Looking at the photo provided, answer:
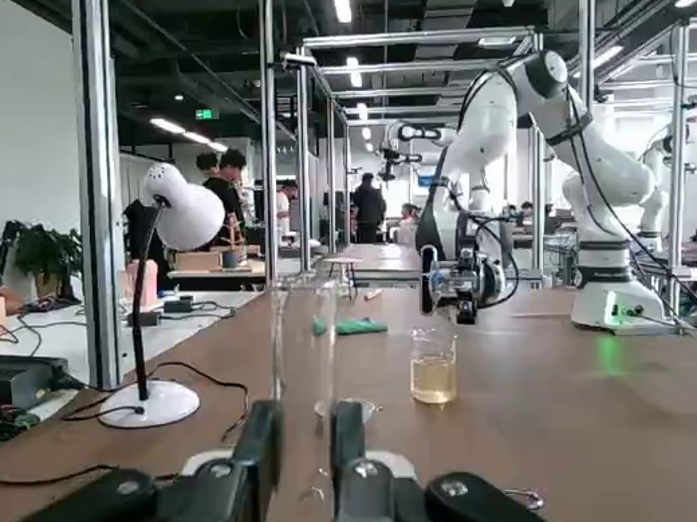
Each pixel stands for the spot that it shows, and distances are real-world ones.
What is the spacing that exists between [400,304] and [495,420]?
0.927 meters

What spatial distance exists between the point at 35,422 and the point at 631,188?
4.003 ft

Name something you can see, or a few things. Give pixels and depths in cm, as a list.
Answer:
- test tube (306, 347): 14.1 cm

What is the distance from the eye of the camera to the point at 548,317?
4.524ft

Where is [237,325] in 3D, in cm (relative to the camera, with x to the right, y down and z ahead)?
(-28.6, 16.8, 133.7)

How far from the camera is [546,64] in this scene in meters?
1.091

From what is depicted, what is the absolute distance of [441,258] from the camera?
1.114 m

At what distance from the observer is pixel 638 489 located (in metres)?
0.523

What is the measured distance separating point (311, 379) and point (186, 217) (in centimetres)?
68.0

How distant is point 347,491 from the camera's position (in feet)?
0.336

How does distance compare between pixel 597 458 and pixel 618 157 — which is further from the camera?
pixel 618 157

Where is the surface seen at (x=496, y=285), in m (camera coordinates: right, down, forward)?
(0.301, 0.051, 1.068)

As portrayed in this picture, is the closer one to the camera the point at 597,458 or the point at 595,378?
the point at 597,458

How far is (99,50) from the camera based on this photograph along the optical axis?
2.589 ft

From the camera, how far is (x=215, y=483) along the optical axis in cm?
10.3

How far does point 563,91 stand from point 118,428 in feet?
3.542

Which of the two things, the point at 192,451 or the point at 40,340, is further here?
the point at 40,340

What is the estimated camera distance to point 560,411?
2.395 ft
